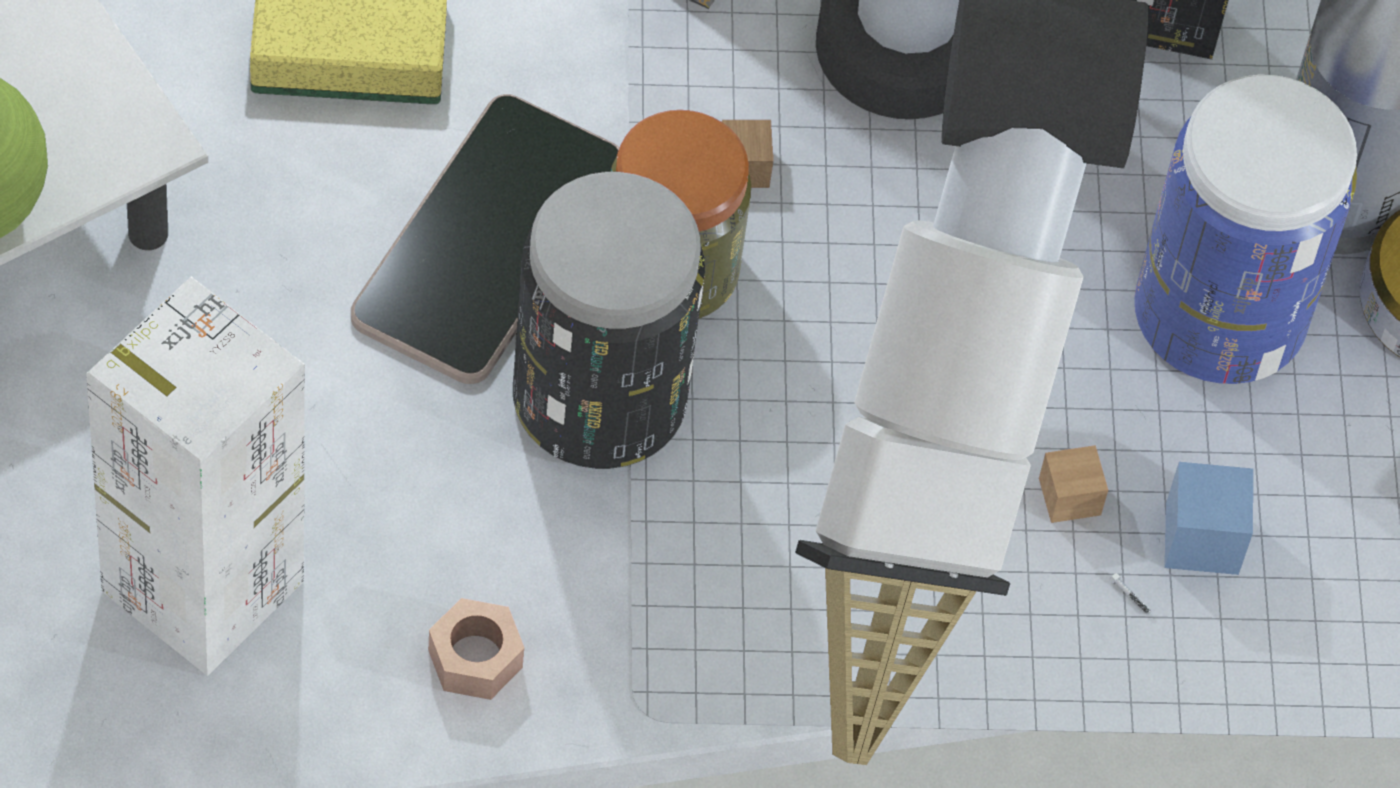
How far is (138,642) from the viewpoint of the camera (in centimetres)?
228.9

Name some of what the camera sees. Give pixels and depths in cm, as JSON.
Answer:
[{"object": "phone", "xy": [475, 240], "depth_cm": 240.2}, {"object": "nut", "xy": [484, 626], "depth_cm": 229.3}]

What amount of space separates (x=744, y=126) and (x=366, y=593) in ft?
1.006

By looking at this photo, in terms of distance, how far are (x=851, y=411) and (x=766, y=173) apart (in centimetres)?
13.2

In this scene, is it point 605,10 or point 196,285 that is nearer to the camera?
point 196,285

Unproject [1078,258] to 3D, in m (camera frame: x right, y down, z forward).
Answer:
(0.184, -0.066, 2.430)

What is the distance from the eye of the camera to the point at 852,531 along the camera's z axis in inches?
76.79

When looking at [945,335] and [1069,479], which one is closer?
[945,335]

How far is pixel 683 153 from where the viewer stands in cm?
233.0

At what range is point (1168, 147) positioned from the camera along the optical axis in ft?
8.093

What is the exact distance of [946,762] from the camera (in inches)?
117.28

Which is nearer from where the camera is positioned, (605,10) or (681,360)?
(681,360)

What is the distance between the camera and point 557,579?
2321mm

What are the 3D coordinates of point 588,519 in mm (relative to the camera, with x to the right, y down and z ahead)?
(-52, 59, 2338)

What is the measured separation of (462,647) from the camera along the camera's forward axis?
7.543 ft

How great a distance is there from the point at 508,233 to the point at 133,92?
19.7cm

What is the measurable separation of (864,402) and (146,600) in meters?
0.449

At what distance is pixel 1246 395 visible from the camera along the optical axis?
2397 millimetres
